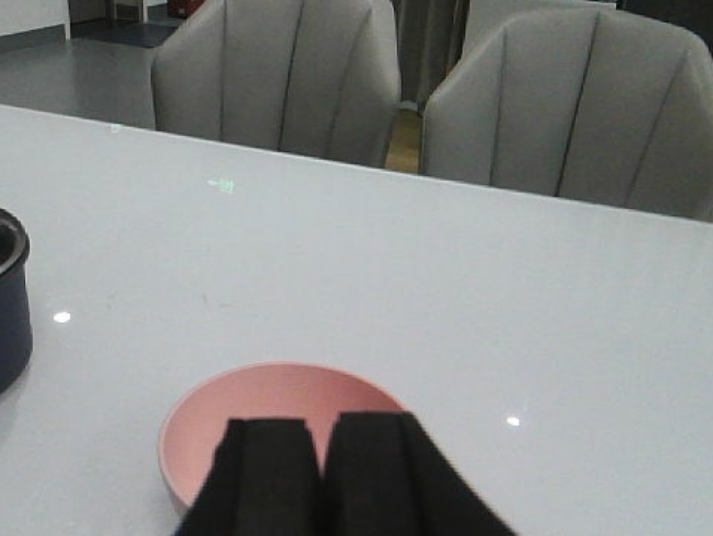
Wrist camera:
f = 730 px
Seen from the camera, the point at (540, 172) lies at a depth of 130 centimeters.
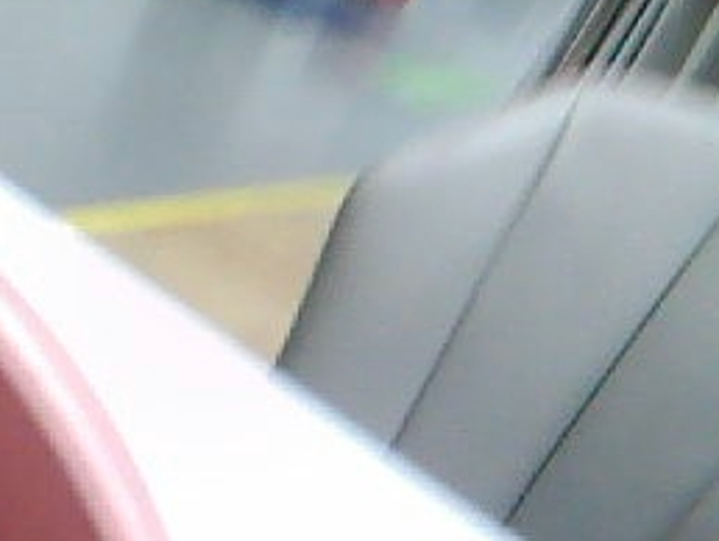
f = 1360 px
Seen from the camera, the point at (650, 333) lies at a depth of 110 centimeters.
